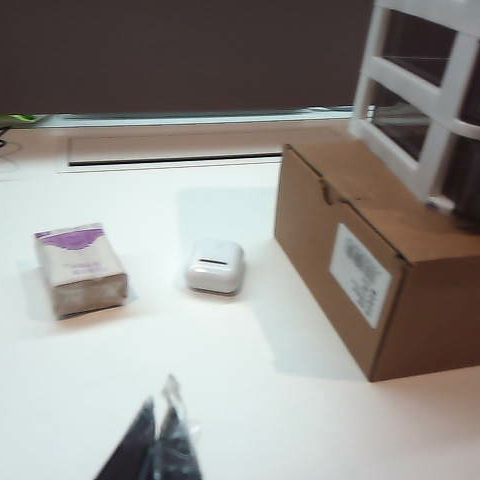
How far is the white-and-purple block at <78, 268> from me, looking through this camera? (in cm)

31.9 centimeters

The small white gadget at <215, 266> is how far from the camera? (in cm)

33.4 centimeters

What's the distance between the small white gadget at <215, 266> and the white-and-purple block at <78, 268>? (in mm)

98 millimeters

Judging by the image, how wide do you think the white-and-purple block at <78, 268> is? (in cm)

5.2 centimeters

